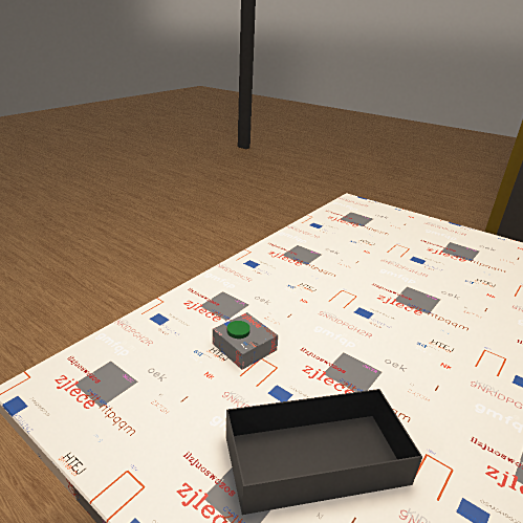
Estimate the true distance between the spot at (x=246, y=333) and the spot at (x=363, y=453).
~7.9 inches
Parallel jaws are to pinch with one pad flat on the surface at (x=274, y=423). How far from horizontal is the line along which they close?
~0°
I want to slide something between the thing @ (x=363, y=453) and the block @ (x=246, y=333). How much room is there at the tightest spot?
~3.9 inches
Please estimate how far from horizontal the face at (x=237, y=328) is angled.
~1°
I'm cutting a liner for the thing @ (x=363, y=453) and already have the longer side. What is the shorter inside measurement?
~3.3 inches
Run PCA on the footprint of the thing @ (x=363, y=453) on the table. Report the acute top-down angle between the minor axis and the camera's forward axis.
~14°
